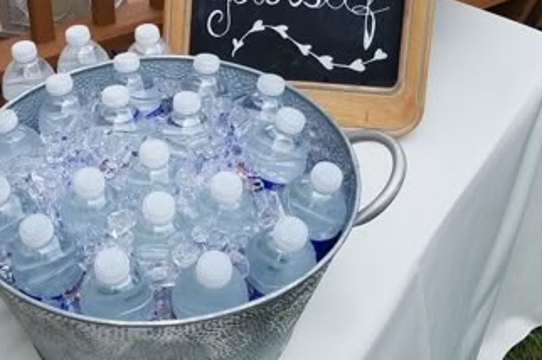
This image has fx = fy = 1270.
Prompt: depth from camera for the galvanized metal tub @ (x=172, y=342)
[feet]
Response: about 4.0 ft

